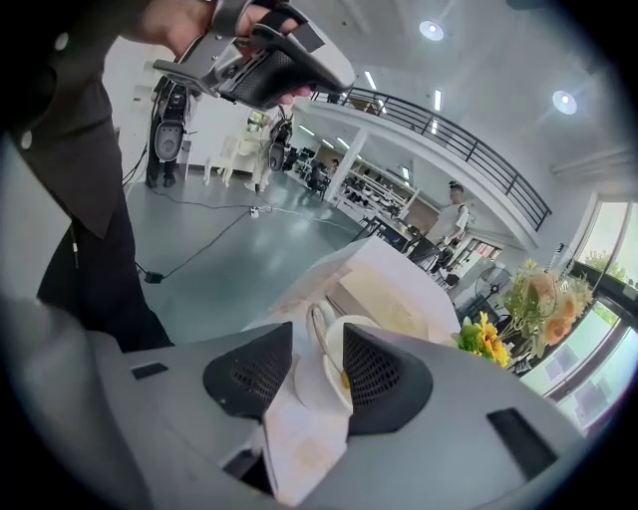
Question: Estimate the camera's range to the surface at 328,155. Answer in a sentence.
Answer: The range from the camera to the surface at 328,155 is 16.0ft.

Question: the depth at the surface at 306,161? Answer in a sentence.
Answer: The surface at 306,161 appears at a camera distance of 16.5ft.

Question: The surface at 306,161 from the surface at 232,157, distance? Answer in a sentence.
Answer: Measured point to point, the surface at 306,161 and the surface at 232,157 are 11.5ft apart.

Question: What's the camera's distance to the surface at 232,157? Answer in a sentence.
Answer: Seen from the camera, the surface at 232,157 lies at a depth of 7.0ft.

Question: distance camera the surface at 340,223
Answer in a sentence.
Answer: The depth of the surface at 340,223 is 10.9ft.

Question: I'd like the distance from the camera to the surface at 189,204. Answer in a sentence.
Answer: Along the camera's viewing axis, the surface at 189,204 is 4.5ft out.

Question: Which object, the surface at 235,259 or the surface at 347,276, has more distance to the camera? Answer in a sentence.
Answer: Given the surface at 235,259 and the surface at 347,276, the farther one from the lens is the surface at 235,259.

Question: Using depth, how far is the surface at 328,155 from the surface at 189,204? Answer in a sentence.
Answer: The real-world distance between the surface at 328,155 and the surface at 189,204 is approximately 16.1ft.

